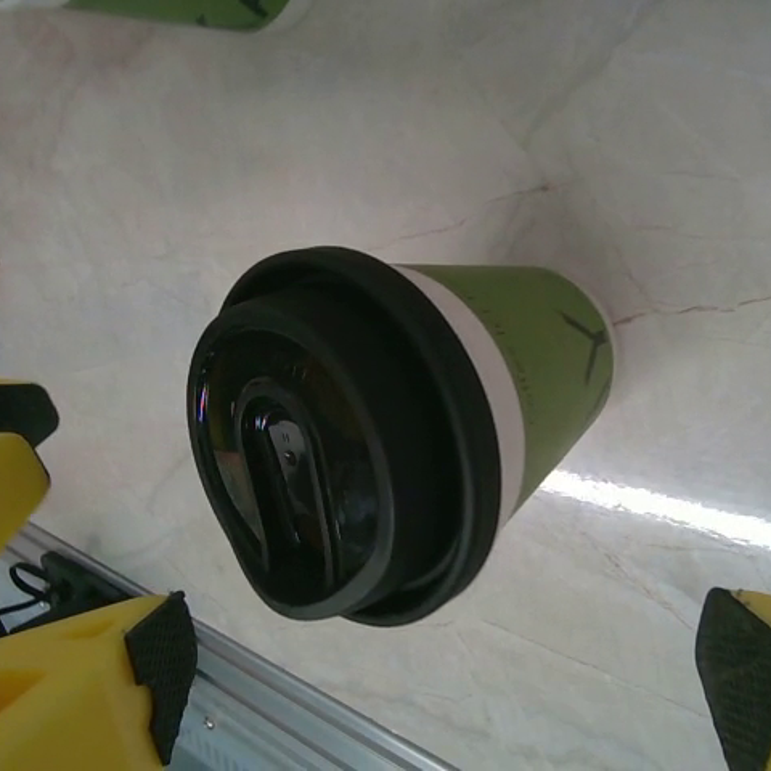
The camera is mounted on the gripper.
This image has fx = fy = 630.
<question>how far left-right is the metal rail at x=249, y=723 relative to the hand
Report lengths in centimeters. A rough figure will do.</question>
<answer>left by 13 cm</answer>
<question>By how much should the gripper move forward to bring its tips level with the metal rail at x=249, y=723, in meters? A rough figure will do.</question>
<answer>approximately 0.21 m</answer>
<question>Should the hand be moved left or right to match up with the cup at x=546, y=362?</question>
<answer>right</answer>
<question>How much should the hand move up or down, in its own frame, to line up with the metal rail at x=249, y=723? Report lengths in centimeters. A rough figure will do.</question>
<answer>down by 32 cm</answer>
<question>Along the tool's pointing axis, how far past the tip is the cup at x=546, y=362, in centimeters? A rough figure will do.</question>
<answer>approximately 7 cm</answer>
